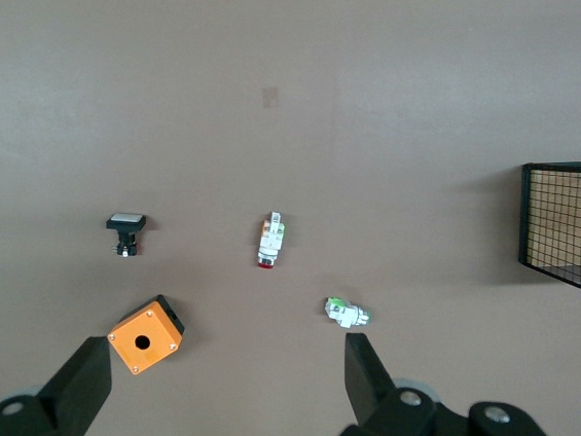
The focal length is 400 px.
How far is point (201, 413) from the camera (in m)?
0.645
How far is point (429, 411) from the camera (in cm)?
9.9
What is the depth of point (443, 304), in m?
0.628
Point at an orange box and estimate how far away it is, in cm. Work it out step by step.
Location: (147, 335)
Edges: (132, 311), (161, 358)
Size in the image = √((161 − 132)² + (358 − 311)²) = 55 px
Actual size ≈ 7.9 cm
Depth = focal length × actual size / size in the image = 400 × 7.9 / 55 = 57.5 cm
